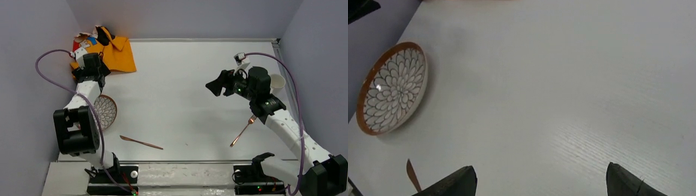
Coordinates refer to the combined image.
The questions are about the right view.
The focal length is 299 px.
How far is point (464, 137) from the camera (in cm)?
49.5
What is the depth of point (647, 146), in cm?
35.1
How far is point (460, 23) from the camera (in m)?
0.600
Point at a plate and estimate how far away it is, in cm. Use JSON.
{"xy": [391, 87], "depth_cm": 61.7}
